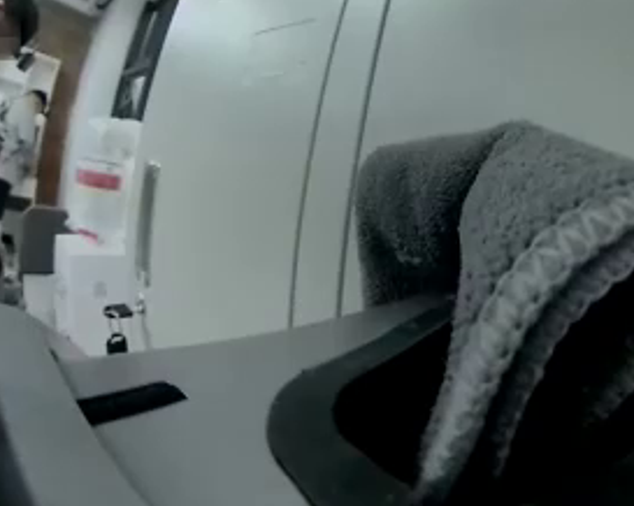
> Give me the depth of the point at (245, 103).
22.9cm
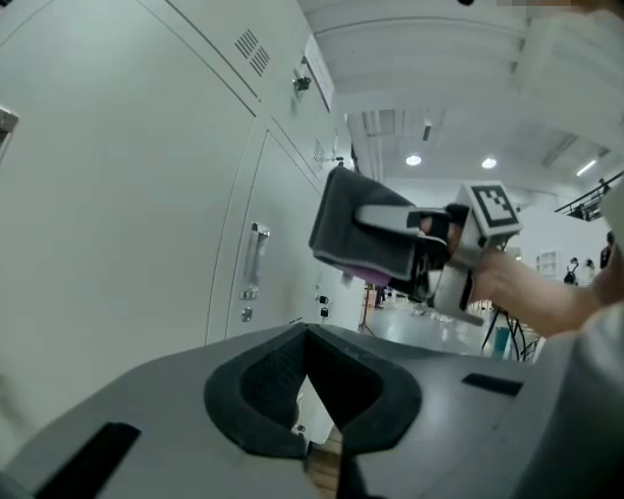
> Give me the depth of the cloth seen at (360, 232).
20.9cm
